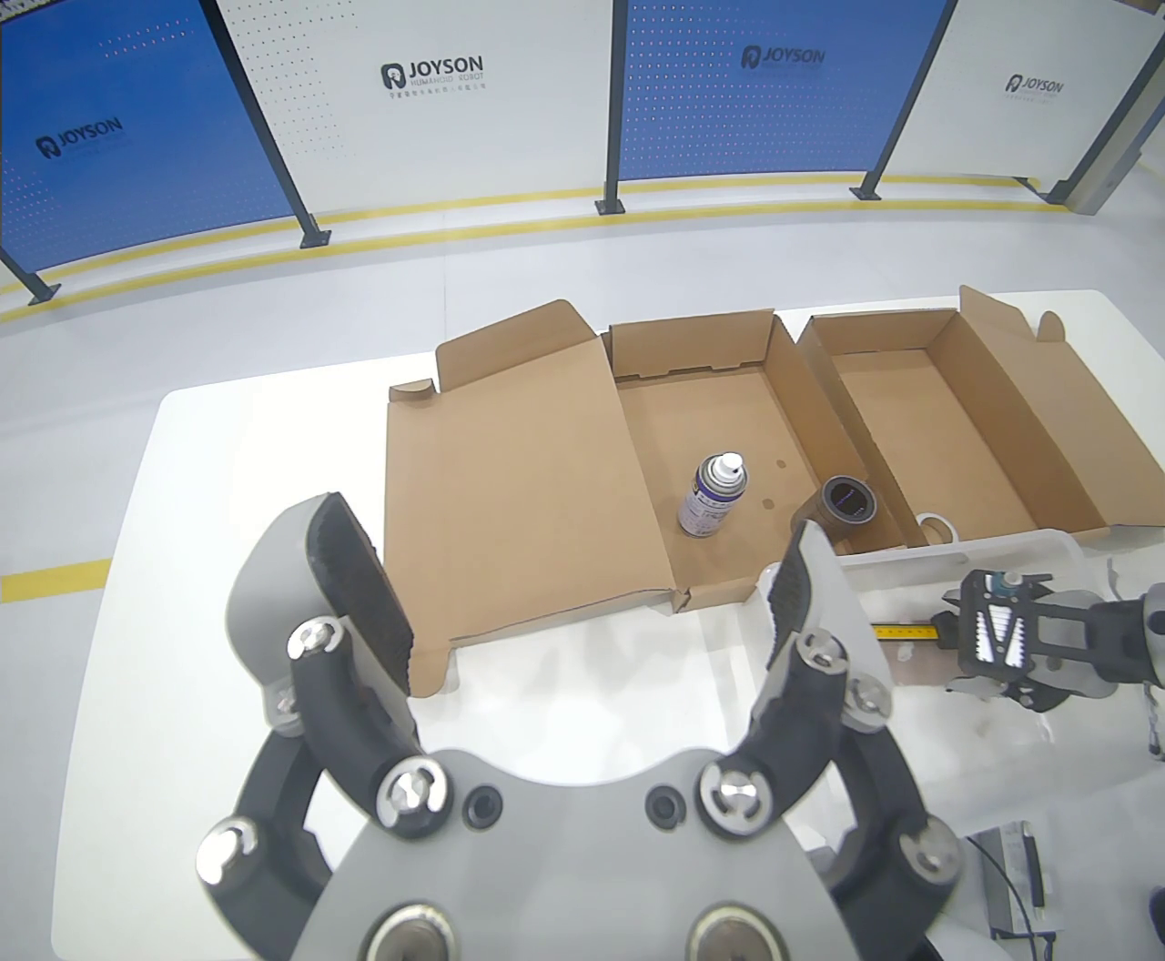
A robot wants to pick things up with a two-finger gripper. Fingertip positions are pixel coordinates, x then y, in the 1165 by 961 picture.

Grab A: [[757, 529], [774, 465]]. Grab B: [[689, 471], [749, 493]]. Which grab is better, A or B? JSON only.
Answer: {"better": "B", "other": "misses"}

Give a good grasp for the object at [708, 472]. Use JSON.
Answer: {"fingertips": [[683, 473], [755, 497]]}

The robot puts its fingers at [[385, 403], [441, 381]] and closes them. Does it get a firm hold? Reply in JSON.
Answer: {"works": false, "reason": "blocked"}

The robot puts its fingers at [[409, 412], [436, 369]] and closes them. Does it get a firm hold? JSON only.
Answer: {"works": true}

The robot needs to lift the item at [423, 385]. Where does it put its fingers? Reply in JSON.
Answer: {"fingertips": [[414, 412], [422, 371]]}

